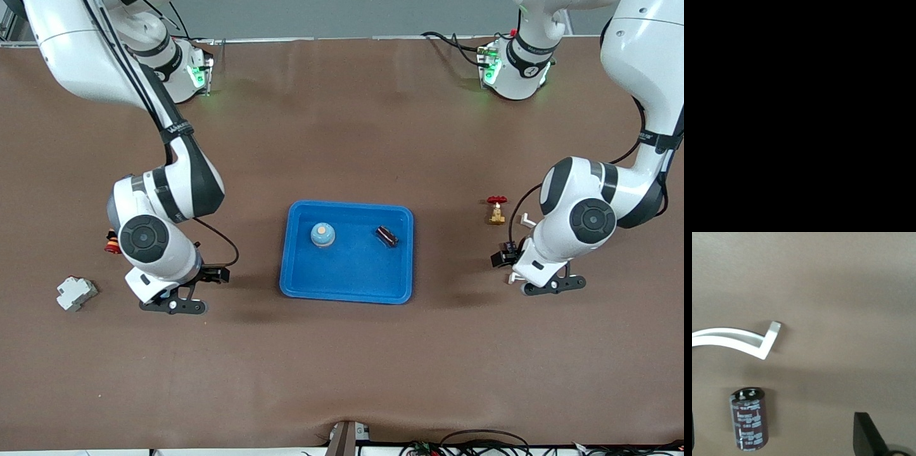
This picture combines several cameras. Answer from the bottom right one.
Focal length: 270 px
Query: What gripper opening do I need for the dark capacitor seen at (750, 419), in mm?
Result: 28 mm
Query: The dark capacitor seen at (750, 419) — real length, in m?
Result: 0.053 m
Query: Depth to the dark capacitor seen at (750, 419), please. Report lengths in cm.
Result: 22.4 cm
